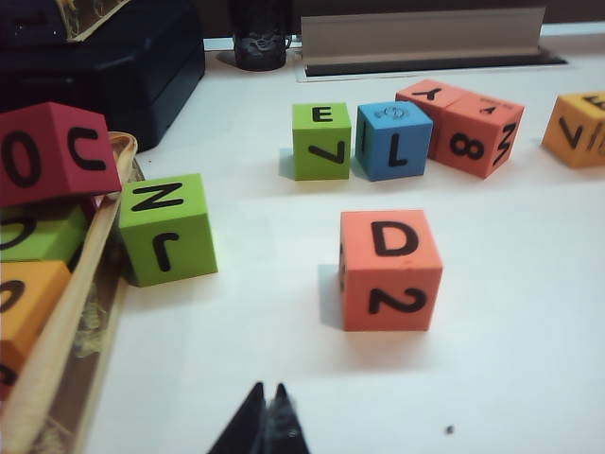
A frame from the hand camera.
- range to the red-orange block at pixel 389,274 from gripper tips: 5.5 in
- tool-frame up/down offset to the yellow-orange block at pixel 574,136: Down by 1.4 in
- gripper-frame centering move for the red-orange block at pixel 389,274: Right by 1.9 in, down by 2.0 in
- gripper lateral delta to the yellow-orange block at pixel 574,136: Right by 9.4 in
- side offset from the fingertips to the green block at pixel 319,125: Right by 0.6 in
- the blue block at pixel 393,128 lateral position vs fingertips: Right by 2.9 in
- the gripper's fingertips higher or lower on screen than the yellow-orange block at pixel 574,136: Lower
